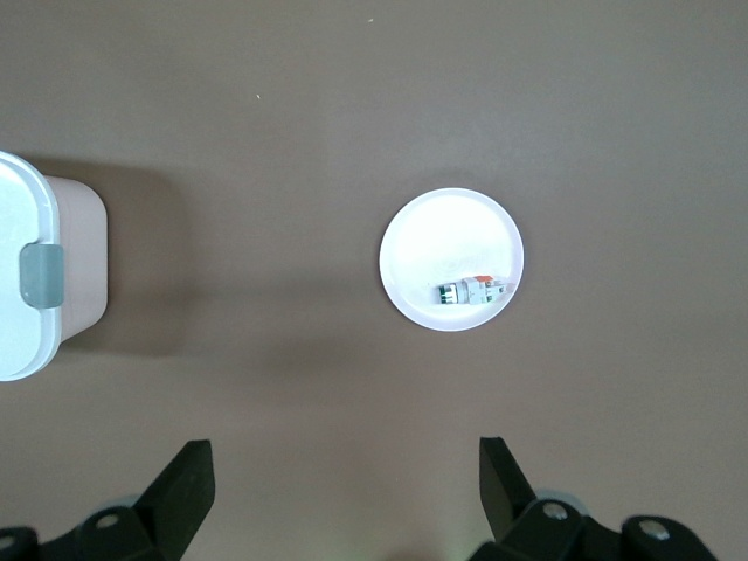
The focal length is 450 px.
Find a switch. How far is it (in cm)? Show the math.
Location: (476, 290)
Opposite edges: (438, 290), (506, 290)
Size in pixels = 506 − 438 = 68 px
True size ≈ 8.5 cm
Depth = focal length × true size / size in pixels = 450 × 8.5 / 68 = 56.2 cm
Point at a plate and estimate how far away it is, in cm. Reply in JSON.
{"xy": [450, 246], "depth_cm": 59.1}
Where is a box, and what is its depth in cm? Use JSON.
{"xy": [26, 281], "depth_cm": 44.3}
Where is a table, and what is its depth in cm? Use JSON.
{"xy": [348, 480], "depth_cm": 65.0}
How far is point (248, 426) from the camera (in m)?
0.638
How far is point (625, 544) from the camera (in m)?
0.096
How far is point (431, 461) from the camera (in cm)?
64.4
